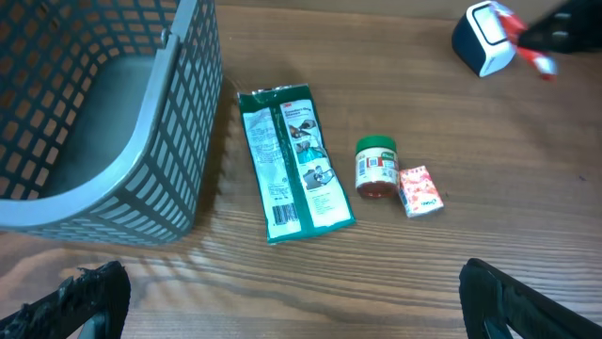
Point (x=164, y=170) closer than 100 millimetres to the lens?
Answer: no
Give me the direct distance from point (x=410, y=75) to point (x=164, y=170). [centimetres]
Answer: 53 centimetres
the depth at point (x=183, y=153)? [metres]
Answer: 0.35 metres
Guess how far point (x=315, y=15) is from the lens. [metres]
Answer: 0.71 metres
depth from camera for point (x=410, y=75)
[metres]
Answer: 0.63 metres
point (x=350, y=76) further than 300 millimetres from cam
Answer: yes
